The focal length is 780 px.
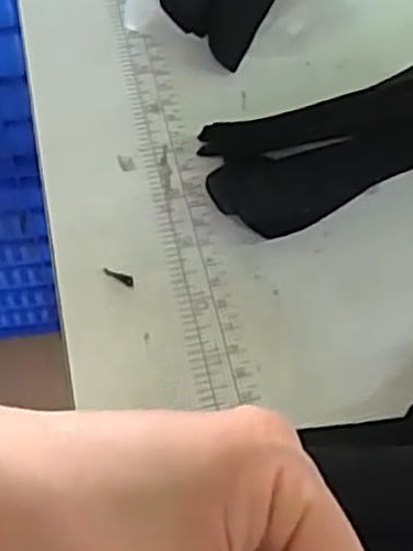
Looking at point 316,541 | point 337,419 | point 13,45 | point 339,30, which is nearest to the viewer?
point 316,541

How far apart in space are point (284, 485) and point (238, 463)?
0.039ft

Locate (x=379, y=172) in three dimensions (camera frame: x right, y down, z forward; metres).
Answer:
(0.076, -0.045, 0.343)

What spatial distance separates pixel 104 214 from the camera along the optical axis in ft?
1.141

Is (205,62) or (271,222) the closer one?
(271,222)

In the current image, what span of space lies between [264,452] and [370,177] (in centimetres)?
18.4

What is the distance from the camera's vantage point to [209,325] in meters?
0.324

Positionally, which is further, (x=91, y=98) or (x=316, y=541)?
(x=91, y=98)

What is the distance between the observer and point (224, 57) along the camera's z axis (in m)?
0.383

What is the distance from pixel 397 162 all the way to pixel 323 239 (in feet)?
0.155

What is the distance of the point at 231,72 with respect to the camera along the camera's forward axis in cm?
38.5

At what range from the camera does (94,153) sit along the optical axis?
14.47 inches

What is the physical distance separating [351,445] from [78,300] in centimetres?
12.2

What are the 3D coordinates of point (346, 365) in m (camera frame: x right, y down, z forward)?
(0.055, 0.035, 0.316)

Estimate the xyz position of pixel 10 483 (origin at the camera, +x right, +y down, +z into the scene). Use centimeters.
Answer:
(-4.3, 4.5, 17.9)

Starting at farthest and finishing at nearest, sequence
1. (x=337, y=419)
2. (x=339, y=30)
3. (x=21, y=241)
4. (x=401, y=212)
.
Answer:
(x=21, y=241) > (x=339, y=30) > (x=401, y=212) > (x=337, y=419)

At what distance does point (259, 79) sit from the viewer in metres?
0.387

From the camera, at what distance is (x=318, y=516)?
0.623 feet

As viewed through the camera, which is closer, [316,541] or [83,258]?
[316,541]

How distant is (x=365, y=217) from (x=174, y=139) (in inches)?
3.78

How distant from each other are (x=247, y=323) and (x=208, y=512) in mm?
144

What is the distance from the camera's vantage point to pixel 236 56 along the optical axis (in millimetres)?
386

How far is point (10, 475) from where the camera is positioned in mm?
181
